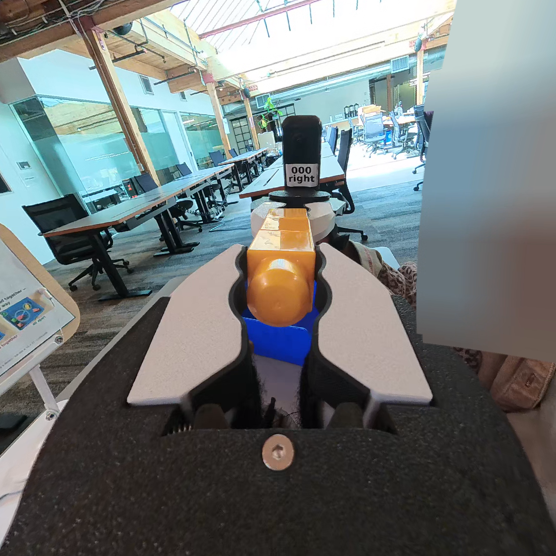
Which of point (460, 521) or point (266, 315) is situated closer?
point (460, 521)

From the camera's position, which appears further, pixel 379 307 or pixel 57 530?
pixel 379 307

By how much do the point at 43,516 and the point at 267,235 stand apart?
0.118 metres

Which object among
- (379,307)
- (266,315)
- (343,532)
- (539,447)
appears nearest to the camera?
(343,532)

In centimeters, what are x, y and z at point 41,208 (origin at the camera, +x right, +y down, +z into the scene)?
(-223.6, -66.4, 253.2)

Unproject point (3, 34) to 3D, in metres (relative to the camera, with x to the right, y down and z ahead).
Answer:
(-3.839, -3.416, 3.623)

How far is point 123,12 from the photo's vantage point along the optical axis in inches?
133.33

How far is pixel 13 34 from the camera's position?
361.9 cm

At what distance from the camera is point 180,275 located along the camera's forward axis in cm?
284.2

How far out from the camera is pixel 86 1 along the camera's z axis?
3362 mm

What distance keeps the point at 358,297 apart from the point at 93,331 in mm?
2648

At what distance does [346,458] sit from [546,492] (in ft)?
1.076

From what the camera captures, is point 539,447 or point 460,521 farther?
point 539,447

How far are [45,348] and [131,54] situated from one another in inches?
252.36

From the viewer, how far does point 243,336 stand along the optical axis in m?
0.079

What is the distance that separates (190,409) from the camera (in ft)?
0.213

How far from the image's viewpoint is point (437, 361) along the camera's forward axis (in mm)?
71

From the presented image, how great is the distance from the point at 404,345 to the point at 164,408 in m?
0.063

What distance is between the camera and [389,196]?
11.838ft

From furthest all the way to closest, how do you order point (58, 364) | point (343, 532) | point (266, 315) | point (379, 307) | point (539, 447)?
point (58, 364) > point (539, 447) > point (266, 315) > point (379, 307) > point (343, 532)

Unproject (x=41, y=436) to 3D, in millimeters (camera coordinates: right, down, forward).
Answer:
(-401, 267, 473)

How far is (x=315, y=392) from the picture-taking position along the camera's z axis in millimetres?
79
